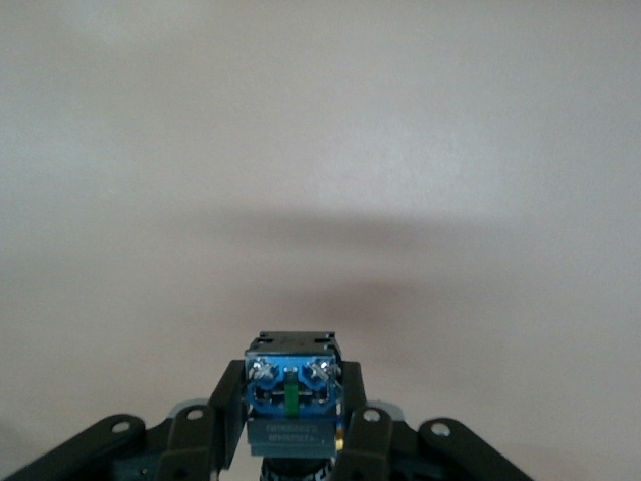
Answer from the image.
> Distance, the button at [291, 389] to point [392, 291]? Answer in millimetres. Reply in plain English.
The distance from the button at [291, 389] to point [392, 291] is 276 mm.
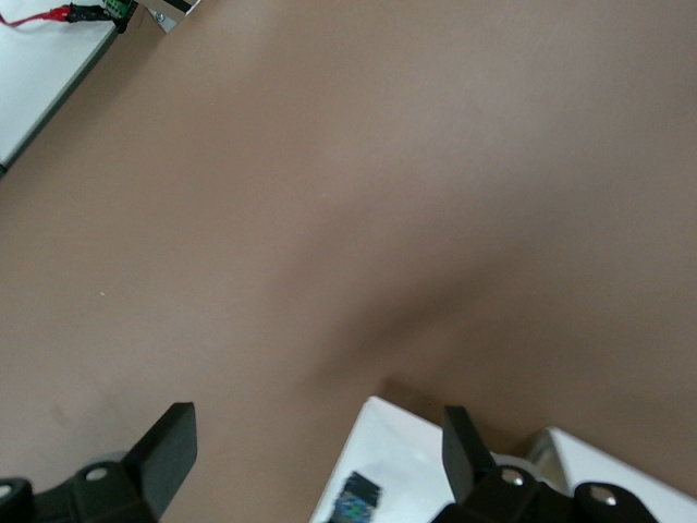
> Distance, point [44, 74] to point [634, 141]? Answer in millimetres. Reply in plain English.
The distance from point [44, 74] to point [634, 141] is 625 mm.
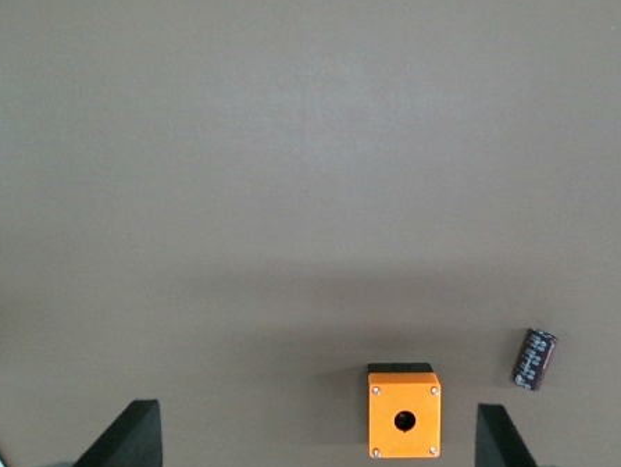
> Distance, the small dark cylinder at [534, 357] to point [560, 432]? Answer in millimetres. Reply in plain English.
The distance from the small dark cylinder at [534, 357] to point [560, 432] is 108 mm.
